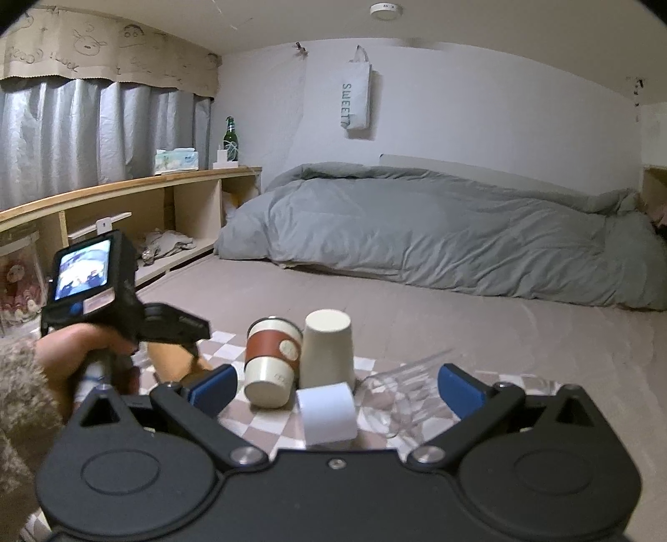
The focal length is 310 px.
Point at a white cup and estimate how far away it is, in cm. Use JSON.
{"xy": [327, 350], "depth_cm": 36.0}
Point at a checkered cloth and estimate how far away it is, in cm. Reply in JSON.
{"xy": [269, 430], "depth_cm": 32.7}
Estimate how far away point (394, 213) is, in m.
1.025
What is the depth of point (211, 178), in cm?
102.1
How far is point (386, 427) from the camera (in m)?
0.339
